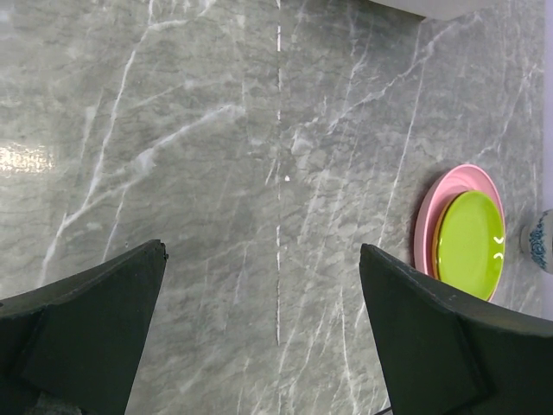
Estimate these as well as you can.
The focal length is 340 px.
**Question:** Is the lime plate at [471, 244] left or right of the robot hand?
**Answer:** right

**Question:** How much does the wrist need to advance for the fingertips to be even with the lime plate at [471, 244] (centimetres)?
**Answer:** 17.2 centimetres

